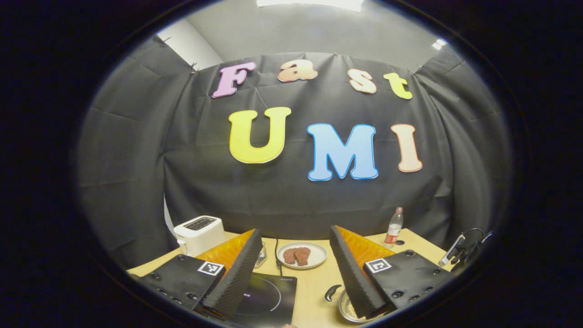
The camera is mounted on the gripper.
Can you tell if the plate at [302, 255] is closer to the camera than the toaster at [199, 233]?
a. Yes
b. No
b
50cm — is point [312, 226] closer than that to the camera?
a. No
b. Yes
a
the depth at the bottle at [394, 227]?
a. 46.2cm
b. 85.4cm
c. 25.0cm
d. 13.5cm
a
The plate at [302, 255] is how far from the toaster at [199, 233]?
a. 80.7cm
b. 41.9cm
b
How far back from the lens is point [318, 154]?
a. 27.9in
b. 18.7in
a
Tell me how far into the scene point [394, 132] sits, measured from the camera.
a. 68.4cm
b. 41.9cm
a
